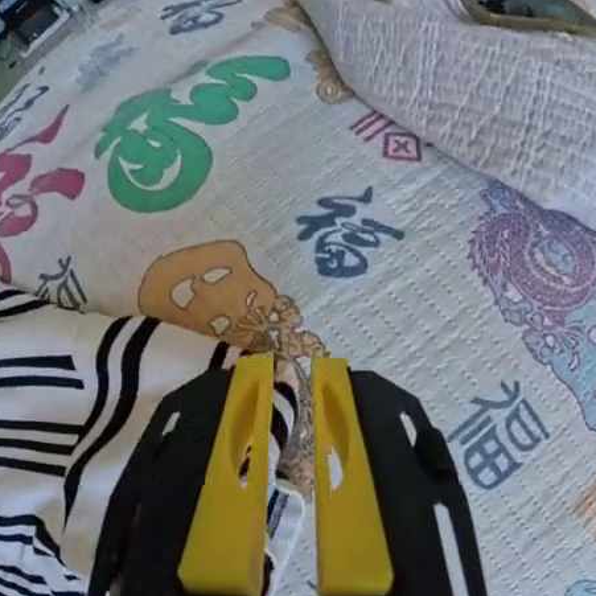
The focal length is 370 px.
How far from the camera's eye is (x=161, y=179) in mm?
254

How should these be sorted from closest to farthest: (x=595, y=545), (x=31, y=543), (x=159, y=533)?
(x=159, y=533), (x=595, y=545), (x=31, y=543)

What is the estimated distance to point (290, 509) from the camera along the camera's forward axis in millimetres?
175

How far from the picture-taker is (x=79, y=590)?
178 mm

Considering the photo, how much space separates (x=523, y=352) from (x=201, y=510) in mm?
183

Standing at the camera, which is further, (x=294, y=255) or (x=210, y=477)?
(x=294, y=255)

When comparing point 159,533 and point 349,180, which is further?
point 349,180

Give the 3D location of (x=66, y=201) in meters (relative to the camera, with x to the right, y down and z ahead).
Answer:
(-0.187, -0.086, 0.269)

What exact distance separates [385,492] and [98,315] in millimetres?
229

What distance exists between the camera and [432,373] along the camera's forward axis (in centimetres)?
18.5

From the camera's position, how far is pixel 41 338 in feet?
0.788

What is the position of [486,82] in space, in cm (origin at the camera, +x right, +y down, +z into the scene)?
(10.1, -12.1, 17.3)

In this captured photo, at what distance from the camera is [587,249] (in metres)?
0.188

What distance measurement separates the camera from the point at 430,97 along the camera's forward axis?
0.197 meters

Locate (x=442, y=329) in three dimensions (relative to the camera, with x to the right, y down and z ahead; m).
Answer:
(0.077, 0.015, 0.190)

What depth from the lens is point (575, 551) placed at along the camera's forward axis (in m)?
0.137

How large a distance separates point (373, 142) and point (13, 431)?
1.101ft

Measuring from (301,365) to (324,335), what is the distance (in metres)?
0.021

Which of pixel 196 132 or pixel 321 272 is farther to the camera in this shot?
pixel 196 132

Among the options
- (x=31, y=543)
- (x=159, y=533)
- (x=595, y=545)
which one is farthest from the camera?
(x=31, y=543)

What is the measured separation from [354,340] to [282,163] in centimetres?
12.6

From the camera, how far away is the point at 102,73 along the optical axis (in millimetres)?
317

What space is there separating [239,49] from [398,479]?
1.039ft
